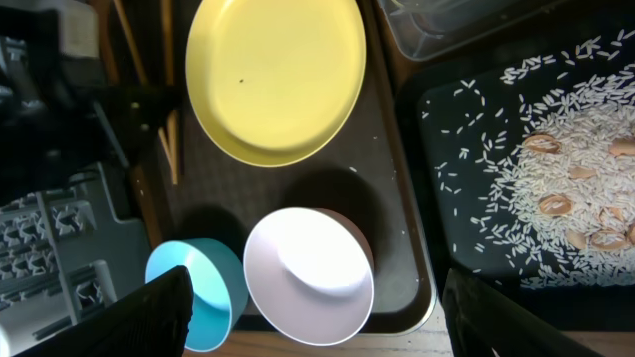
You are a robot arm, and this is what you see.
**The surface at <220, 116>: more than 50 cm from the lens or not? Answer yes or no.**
no

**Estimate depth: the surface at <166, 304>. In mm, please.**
78 mm

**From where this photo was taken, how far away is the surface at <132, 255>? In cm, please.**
39.2 cm

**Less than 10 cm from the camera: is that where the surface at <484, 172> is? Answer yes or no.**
no

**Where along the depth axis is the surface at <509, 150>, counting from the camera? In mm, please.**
236 mm

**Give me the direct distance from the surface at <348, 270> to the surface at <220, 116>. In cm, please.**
19.8 cm

